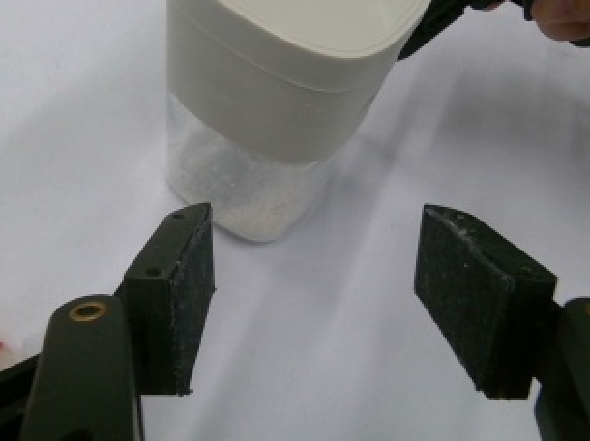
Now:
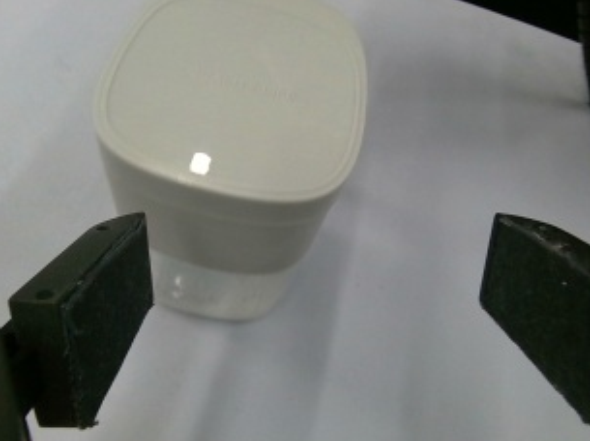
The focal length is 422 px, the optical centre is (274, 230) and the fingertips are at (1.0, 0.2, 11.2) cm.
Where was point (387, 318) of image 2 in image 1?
[402, 263]
